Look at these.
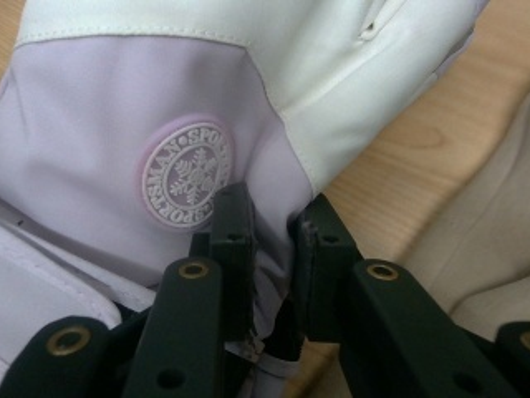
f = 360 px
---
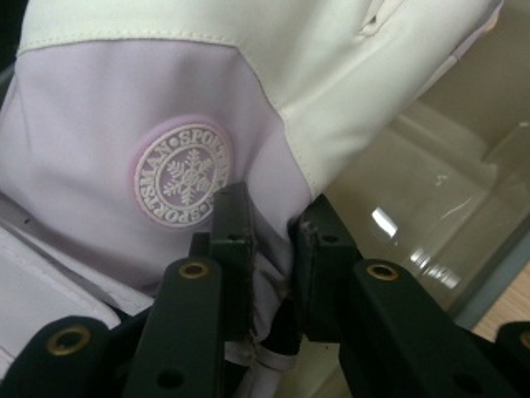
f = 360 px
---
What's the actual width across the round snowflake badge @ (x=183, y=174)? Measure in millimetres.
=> 19 millimetres, roughly.
